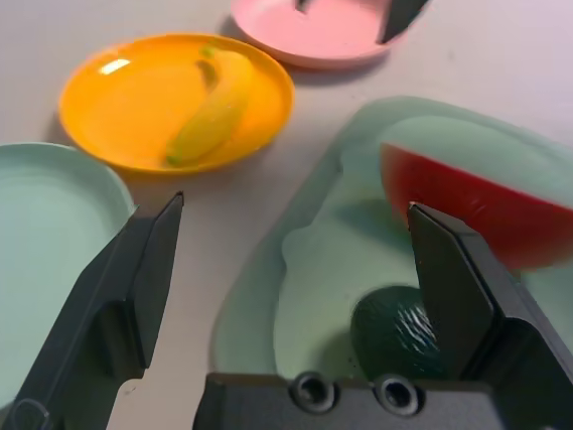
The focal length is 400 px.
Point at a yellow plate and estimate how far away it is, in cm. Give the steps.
Position in the image: (127, 102)
Opposite edges: (59, 104), (292, 104)
Size in pixels = 292 − 59 = 233 px
Actual size ≈ 19.1 cm
Distance = focal length × actual size ÷ size in pixels = 400 × 19.1 ÷ 233 = 32.8 cm
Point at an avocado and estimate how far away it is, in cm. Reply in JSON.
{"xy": [391, 331], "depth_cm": 16.2}
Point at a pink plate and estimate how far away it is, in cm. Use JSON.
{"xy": [333, 36], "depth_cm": 43.2}
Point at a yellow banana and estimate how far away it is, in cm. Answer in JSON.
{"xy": [215, 122], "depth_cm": 30.5}
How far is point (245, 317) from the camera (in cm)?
22.3
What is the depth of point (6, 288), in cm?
24.2
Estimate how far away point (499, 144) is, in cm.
32.0
